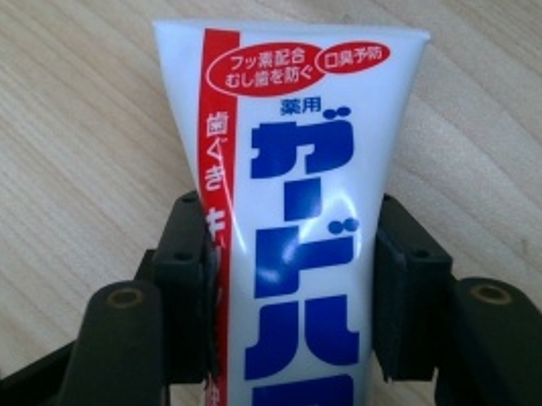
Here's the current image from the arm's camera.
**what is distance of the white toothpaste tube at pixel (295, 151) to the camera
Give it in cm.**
8 cm

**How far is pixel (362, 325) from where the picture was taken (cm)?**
8 cm

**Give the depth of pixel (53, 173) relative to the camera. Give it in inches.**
5 in

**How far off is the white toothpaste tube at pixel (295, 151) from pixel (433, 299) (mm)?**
33 mm

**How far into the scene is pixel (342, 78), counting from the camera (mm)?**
77 mm

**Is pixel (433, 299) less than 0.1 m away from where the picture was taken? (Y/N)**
Y

